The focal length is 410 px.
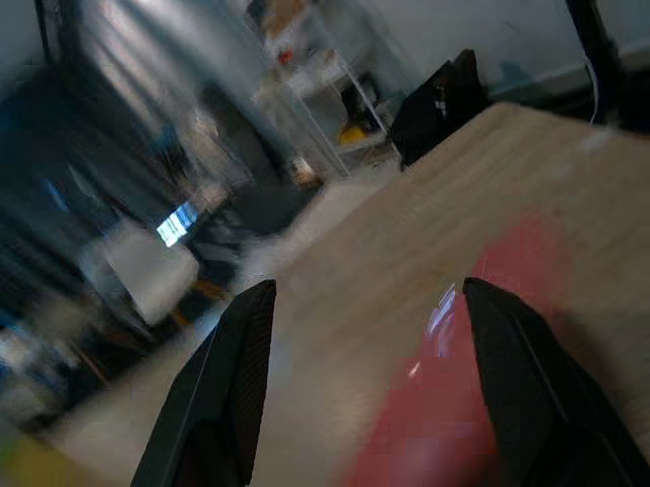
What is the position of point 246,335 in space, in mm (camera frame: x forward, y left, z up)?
(81, 16, -19)

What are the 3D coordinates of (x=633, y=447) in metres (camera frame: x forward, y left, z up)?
(0.064, -0.047, -0.033)

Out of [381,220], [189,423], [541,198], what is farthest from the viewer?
[381,220]

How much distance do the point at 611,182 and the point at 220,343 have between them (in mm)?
372

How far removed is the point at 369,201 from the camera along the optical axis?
0.61 meters

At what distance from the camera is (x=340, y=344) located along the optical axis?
434 mm

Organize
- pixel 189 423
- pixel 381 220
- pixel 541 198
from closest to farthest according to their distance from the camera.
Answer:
pixel 189 423, pixel 541 198, pixel 381 220

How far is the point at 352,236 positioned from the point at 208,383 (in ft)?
1.66

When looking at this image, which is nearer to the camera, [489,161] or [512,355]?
[512,355]

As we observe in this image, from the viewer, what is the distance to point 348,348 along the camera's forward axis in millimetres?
420

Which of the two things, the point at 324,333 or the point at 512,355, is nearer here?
the point at 512,355

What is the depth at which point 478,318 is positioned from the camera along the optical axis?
9.9cm

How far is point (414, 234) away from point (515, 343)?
41.6 cm

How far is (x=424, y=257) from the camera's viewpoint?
1.465 ft

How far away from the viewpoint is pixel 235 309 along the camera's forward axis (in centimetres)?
8.9

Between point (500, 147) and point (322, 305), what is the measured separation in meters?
0.29

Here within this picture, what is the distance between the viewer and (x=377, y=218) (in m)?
0.56

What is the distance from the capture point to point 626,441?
65 mm

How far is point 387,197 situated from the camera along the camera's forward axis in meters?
0.58

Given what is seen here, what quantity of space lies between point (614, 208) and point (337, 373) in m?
0.28

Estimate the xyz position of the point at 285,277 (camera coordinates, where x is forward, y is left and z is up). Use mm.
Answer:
(615, 63, -59)

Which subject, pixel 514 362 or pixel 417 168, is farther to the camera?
pixel 417 168
